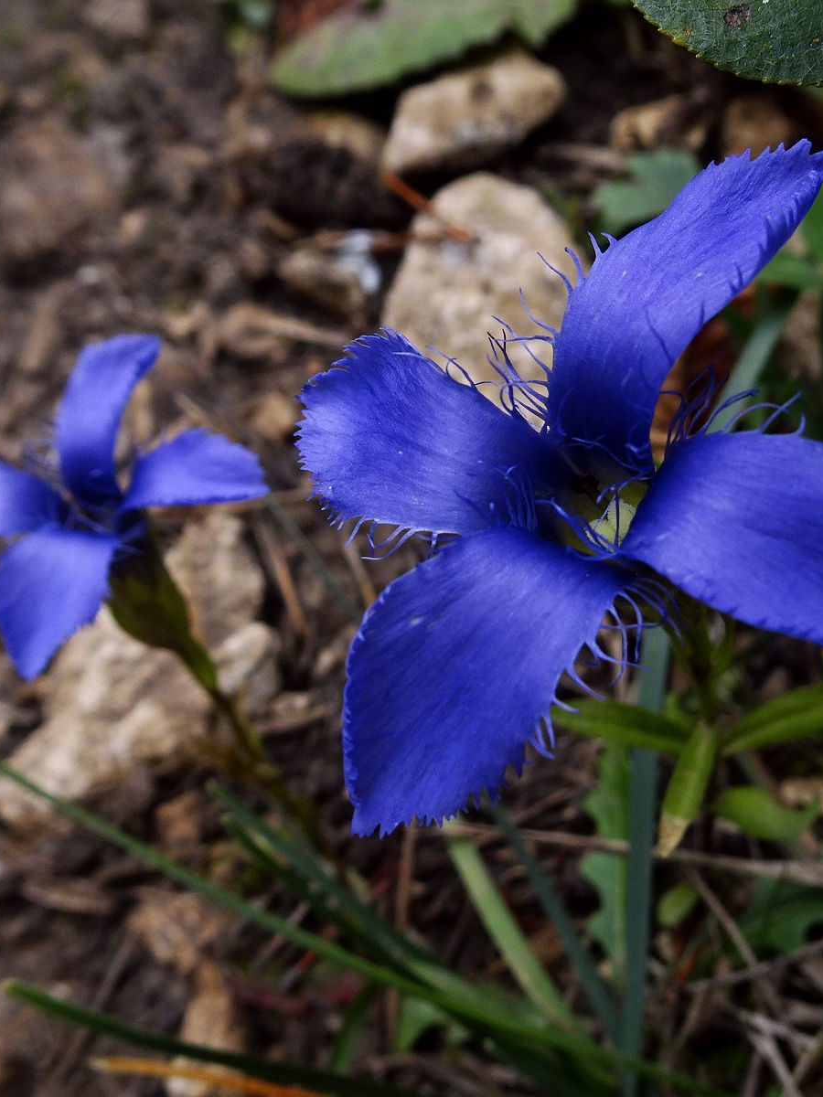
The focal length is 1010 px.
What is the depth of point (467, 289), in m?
0.230
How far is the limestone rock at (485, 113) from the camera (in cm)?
30.8
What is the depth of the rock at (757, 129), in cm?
30.1
